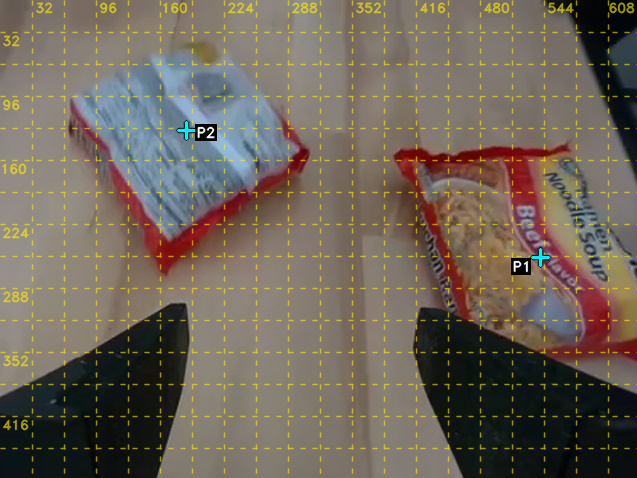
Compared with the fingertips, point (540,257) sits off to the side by 12.8 cm right.
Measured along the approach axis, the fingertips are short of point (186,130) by 16.2 cm.
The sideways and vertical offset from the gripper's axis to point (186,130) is 5.7 cm left and 3.4 cm up.
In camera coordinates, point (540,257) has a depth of 22.5 cm.
